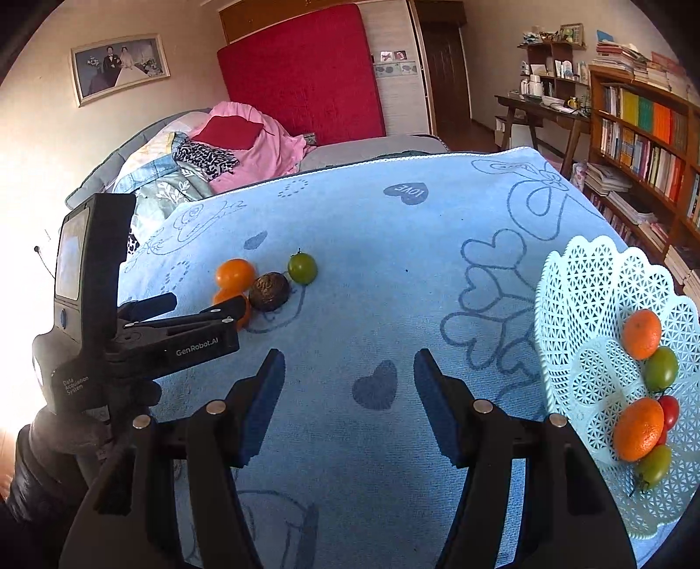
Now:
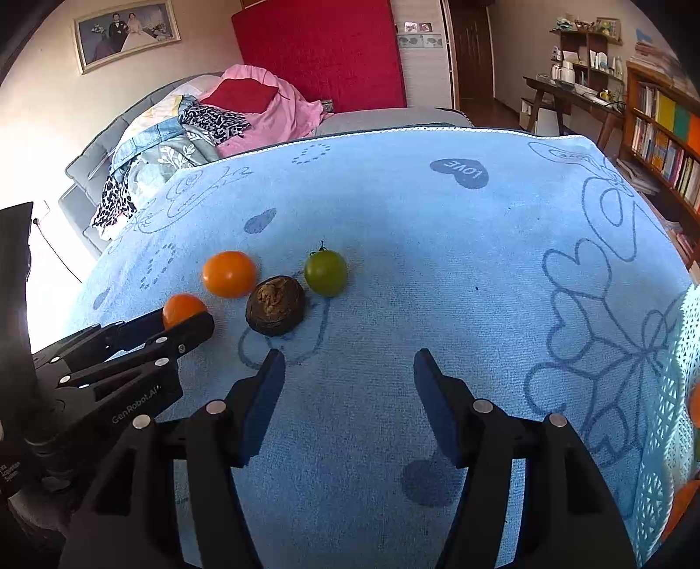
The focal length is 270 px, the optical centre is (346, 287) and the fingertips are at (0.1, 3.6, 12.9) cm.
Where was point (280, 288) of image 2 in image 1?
[272, 278]
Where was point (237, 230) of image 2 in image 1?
[238, 247]
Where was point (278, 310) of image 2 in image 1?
[270, 291]
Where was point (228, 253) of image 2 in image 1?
[235, 260]
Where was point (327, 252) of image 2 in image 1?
[302, 254]
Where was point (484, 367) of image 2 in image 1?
[409, 318]
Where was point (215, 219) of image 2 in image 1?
[220, 241]
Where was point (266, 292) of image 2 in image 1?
[262, 280]
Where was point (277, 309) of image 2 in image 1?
[270, 290]
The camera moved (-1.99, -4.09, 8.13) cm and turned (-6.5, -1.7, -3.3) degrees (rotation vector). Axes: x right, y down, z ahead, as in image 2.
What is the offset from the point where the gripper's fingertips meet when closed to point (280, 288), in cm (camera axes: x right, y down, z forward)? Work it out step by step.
Same point in image 1: (272, 278)
Lens distortion: small
With the camera's turn undone = (272, 278) rotated by (6.5, 1.7, 3.3) degrees = (281, 243)
Parallax in y = 243 − 288 = -45 px
Pixels from centre = 243 − 287 = -44 px
Depth = (focal length × move down − pixels from centre × move ahead) ÷ parallax = (270 × (-4.09) − (-44) × 8.13) ÷ (-45) = (-1104.3 − (-357.72)) ÷ (-45) = -746.58 ÷ (-45) = 16.6 cm
Right of the camera ≈ -4.2 cm
Down from the camera ≈ 0.1 cm
From the fingertips = (right, down, depth) − fingertips = (-4.2, 0.1, 16.6) − (0.1, 3.6, 12.9) = (-4.3, -3.5, 3.7) cm
Would closing now pinch that exact spot? no
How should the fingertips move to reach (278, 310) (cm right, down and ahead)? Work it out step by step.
Same point in image 1: (270, 291)
Lens distortion: small
With the camera's turn undone = (270, 291) rotated by (6.5, 1.7, 3.3) degrees = (279, 256)
Parallax in y = 256 − 310 = -54 px
Pixels from centre = 256 − 287 = -31 px
Depth = (focal length × move down − pixels from centre × move ahead) ÷ parallax = (270 × (-4.09) − (-31) × 8.13) ÷ (-54) = (-1104.3 − (-252.03)) ÷ (-54) = -852.27 ÷ (-54) = 15.8 cm
Right of the camera ≈ -4.1 cm
Down from the camera ≈ 1.4 cm
From the fingertips = (right, down, depth) − fingertips = (-4.1, 1.4, 15.8) − (0.1, 3.6, 12.9) = (-4.2, -2.2, 2.9) cm
Would closing now pinch that exact spot? no
